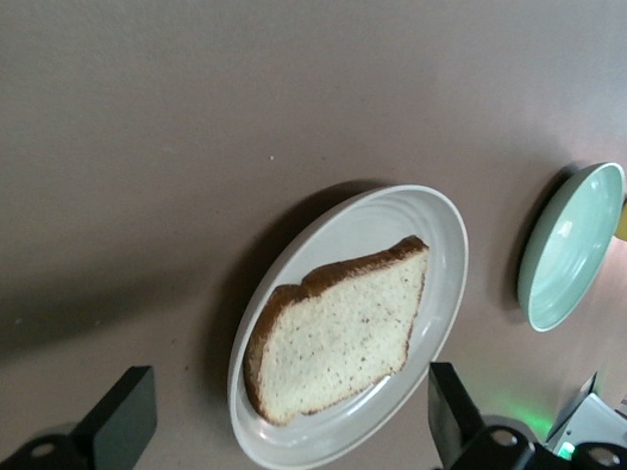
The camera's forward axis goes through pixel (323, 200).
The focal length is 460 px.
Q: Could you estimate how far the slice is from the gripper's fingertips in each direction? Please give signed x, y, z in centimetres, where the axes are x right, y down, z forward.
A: 1.6, 2.0, 12.2
